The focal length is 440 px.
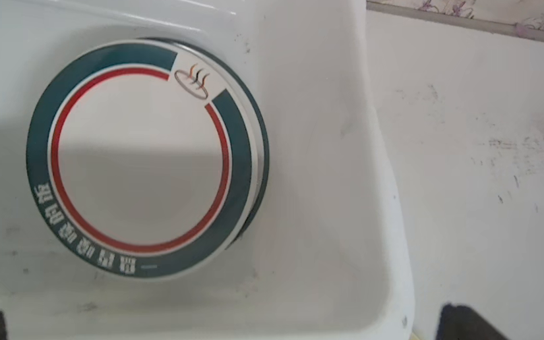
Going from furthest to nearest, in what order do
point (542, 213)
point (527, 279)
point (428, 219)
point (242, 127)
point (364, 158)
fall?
point (542, 213), point (527, 279), point (428, 219), point (242, 127), point (364, 158)

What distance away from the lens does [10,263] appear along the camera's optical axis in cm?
30.6

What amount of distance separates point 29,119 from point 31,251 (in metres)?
0.09

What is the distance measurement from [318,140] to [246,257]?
0.12 m

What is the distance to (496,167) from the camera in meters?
0.55

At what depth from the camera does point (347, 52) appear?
30.9cm

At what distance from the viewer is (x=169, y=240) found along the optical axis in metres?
0.34

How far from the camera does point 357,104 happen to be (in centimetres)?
29.8

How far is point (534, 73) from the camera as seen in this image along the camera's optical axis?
2.100 feet

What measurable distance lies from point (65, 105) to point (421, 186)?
36.0cm

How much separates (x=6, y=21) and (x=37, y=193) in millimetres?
148

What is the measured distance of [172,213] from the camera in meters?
0.35

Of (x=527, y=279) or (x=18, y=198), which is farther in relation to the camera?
(x=527, y=279)

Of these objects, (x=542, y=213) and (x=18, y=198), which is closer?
(x=18, y=198)

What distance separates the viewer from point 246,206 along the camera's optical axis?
36.8 cm

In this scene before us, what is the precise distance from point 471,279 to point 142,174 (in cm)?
34.0

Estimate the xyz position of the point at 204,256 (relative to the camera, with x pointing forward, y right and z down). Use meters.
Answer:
(0.341, -0.052, 0.057)

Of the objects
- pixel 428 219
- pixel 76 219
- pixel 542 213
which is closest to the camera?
pixel 76 219

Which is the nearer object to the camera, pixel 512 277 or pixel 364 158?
pixel 364 158

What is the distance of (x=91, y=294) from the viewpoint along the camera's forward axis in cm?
32.5

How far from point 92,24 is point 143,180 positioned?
0.459 feet

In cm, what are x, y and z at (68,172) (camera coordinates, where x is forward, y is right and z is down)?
(32.5, -15.4, 0.1)

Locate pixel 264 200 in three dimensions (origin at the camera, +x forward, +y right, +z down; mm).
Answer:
(393, -9, 22)
